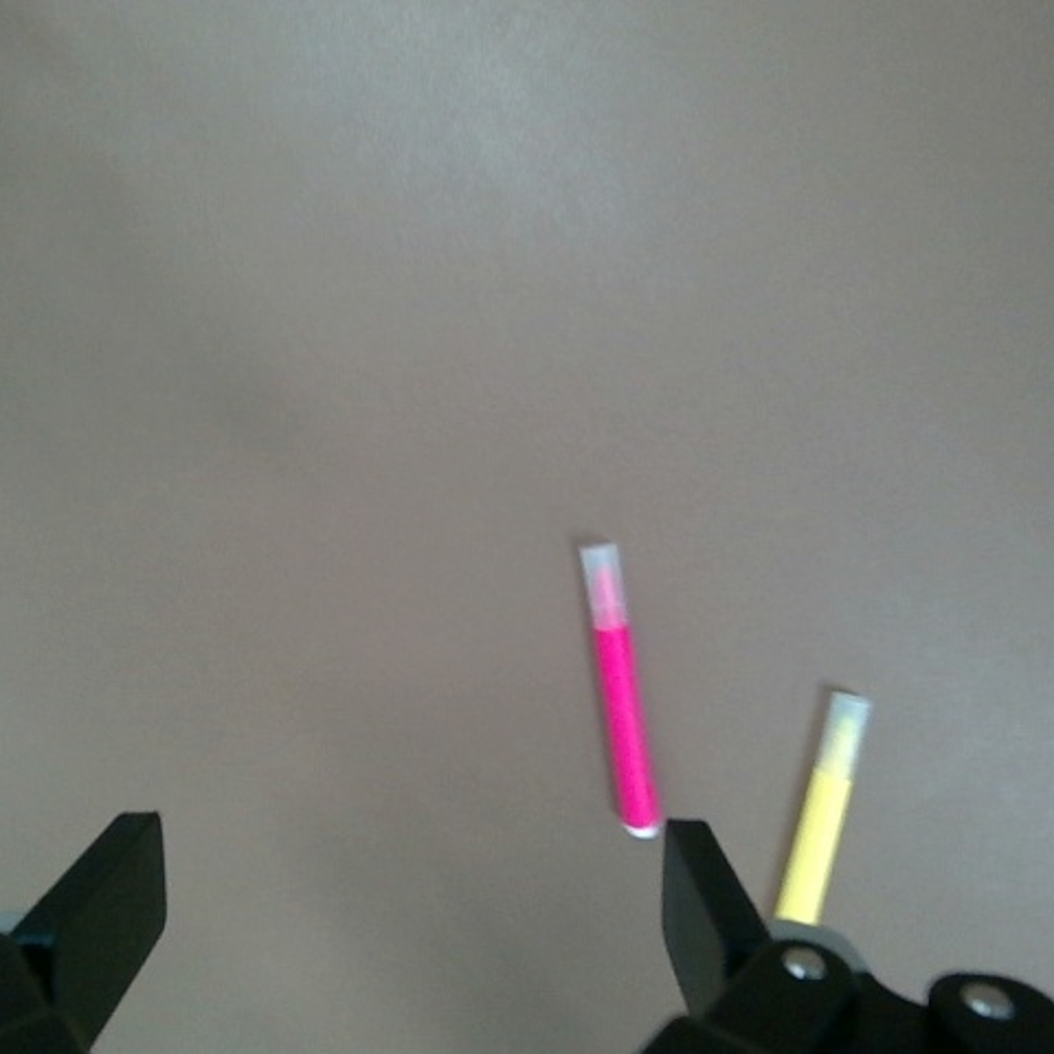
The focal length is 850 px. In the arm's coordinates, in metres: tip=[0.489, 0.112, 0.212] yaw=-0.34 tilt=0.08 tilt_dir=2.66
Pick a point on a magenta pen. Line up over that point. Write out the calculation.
Magenta pen: pixel (620, 690)
Where the gripper would land: (487, 613)
Error right in the image ~ 0.058 m
Error up in the image ~ -0.033 m
Image right, in the arm's axes = (cos(yaw), sin(yaw)) = (cos(-0.34), sin(-0.34)) = (0.943, -0.333)
Image up, in the arm's axes = (-sin(yaw), cos(yaw)) = (0.333, 0.943)
Move = error right * image right + error up * image up = 0.058 * (0.943, -0.333) + (-0.033) * (0.333, 0.943) = (0.044, -0.050) m
New position = tip + move = (0.489, 0.112) + (0.044, -0.050) = (0.533, 0.062) m
Length of the move = sqrt(0.044**2 + (-0.050)**2) = 0.067 m
Already lined up (within 0.02 m)? 0.067 >= 0.02, so no
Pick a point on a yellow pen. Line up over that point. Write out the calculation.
Yellow pen: pixel (820, 806)
Where the gripper would land: (487, 613)
Error right in the image ~ 0.147 m
Error up in the image ~ -0.087 m
Image right, in the arm's axes = (cos(yaw), sin(yaw)) = (cos(-0.34), sin(-0.34)) = (0.943, -0.333)
Image up, in the arm's axes = (-sin(yaw), cos(yaw)) = (0.333, 0.943)
Move = error right * image right + error up * image up = 0.147 * (0.943, -0.333) + (-0.087) * (0.333, 0.943) = (0.110, -0.131) m
New position = tip + move = (0.489, 0.112) + (0.110, -0.131) = (0.599, -0.019) m
Length of the move = sqrt(0.110**2 + (-0.131)**2) = 0.171 m
Already lined up (within 0.02 m)? 0.171 >= 0.02, so no
